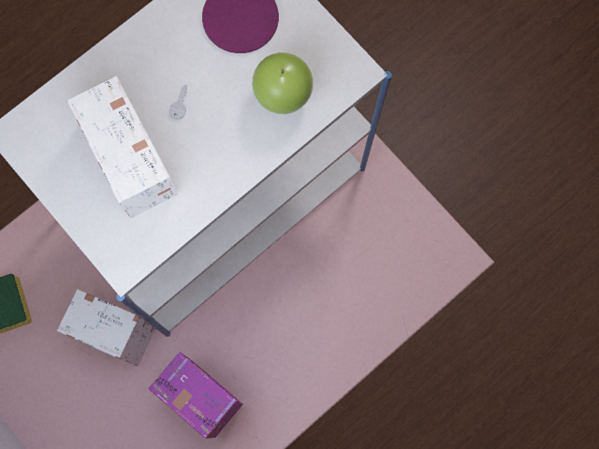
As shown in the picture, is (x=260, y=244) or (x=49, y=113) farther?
(x=260, y=244)

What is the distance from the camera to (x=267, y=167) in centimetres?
104.1

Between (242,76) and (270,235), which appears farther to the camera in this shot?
(270,235)

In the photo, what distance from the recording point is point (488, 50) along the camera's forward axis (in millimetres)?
2406

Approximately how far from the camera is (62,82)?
1.060 metres

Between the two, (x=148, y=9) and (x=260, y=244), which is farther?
(x=260, y=244)

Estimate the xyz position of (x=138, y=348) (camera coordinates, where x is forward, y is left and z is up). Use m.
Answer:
(1.323, 0.230, -0.177)

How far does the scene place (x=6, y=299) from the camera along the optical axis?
1.363m

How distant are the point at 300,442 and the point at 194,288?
912mm

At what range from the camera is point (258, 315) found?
139.7 cm

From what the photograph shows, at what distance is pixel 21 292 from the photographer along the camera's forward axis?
4.539 feet

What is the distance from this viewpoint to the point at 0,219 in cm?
229.8

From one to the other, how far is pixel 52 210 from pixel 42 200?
0.017m

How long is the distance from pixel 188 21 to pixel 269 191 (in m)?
0.260

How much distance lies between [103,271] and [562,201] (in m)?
1.573

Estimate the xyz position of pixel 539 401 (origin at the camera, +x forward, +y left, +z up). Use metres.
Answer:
(2.212, -0.572, -0.422)

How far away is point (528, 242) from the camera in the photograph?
229.6cm

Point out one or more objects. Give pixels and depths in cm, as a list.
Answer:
- box (122, 147): 96.8 cm
